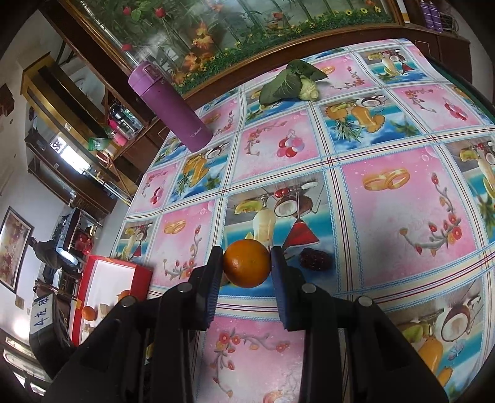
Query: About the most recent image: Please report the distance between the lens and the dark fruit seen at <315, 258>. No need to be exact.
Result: About 0.14 meters.
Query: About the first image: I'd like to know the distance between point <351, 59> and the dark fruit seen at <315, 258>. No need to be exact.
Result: About 0.41 meters.
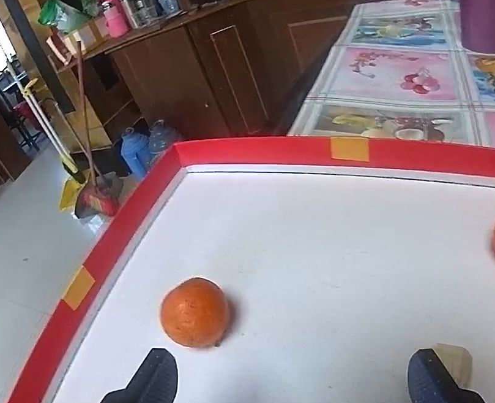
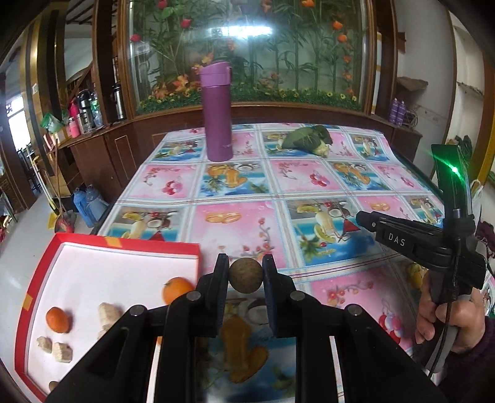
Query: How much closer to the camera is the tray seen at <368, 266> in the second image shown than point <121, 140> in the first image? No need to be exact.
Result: 1.29 meters.
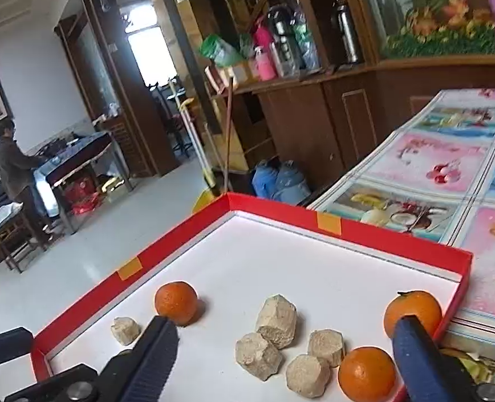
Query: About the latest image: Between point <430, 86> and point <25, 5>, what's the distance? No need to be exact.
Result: About 4.97 meters.
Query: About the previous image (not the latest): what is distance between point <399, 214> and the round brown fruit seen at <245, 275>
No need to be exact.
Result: About 0.35 meters.
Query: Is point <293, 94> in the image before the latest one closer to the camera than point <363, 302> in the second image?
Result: No.
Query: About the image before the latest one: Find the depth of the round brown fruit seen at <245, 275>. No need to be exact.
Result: About 0.11 meters.
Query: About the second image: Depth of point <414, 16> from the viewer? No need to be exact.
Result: About 0.49 meters.
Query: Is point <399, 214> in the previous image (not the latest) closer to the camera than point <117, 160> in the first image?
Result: Yes.
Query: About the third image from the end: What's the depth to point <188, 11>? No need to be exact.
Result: About 1.41 meters.
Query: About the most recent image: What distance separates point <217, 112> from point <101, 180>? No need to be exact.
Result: About 2.55 meters.
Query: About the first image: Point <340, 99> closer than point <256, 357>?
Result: No.
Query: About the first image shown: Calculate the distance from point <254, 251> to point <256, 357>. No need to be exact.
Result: About 0.10 meters.
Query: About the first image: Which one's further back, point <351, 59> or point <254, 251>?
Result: Point <351, 59>.
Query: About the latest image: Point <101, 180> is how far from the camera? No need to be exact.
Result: About 4.12 meters.
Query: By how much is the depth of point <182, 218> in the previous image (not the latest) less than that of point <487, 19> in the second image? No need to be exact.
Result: 0.05 meters.
